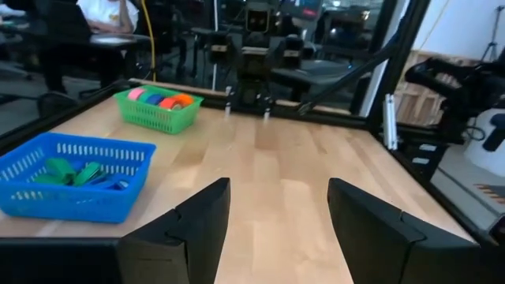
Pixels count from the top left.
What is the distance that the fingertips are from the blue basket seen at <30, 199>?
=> 29.7 centimeters
